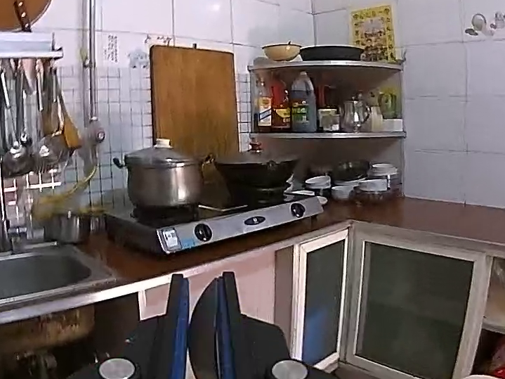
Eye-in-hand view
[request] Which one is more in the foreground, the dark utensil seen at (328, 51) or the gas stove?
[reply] the gas stove
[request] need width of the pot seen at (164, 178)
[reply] ~0.24 m
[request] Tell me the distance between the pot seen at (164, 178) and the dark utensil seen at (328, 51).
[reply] ~1.07 m
